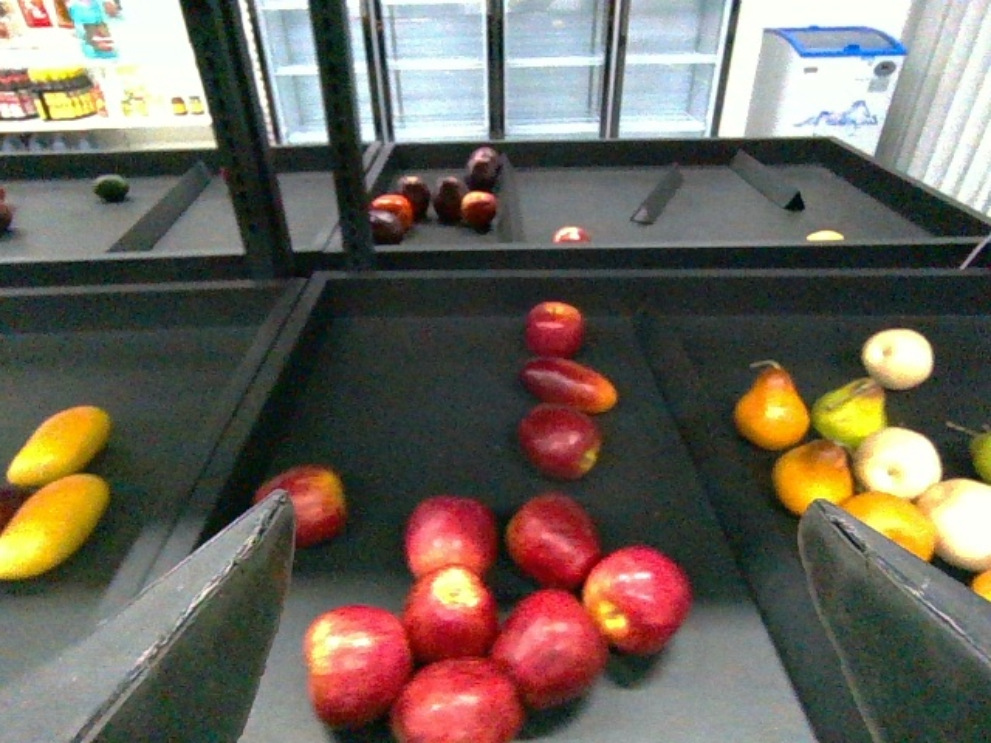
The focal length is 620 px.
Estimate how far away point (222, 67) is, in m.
0.778
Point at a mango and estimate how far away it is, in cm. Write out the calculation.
Position in the image: (70, 437)
Opposite edges: (21, 487), (99, 409)
Size in pixels = sqrt((99 - 21)^2 + (487 - 409)^2) = 110 px
True size: about 11.4 cm
Depth = focal length * true size / size in pixels = 620 * 11.4 / 110 = 64.3 cm
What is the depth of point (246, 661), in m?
0.084
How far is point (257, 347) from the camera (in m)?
0.802
